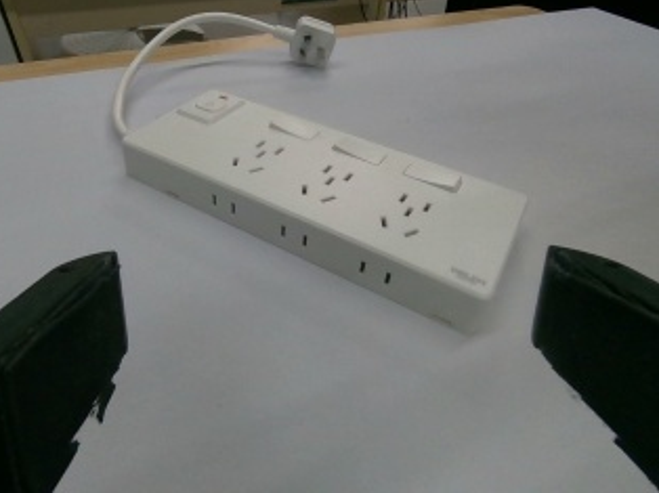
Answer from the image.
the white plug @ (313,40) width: 3.4 centimetres.
